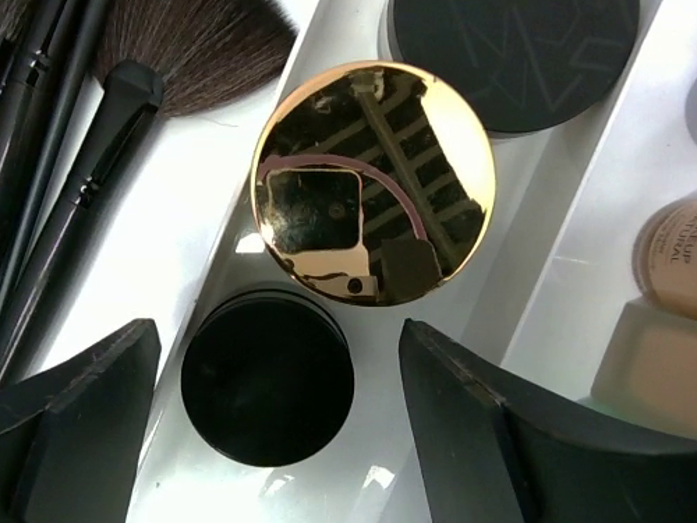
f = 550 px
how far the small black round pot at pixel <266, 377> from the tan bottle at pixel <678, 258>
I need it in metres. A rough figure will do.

About 0.12 metres apart.

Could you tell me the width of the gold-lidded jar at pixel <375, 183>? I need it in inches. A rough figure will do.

Maybe 2 inches.

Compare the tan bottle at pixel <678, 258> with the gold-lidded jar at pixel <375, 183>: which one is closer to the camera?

The gold-lidded jar, it seems.

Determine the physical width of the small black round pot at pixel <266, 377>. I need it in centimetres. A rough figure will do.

roughly 4 centimetres

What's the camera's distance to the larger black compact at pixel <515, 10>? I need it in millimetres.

About 137 millimetres from the camera.

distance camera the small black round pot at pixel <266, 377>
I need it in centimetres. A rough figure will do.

The camera is 14 centimetres from the small black round pot at pixel <266, 377>.

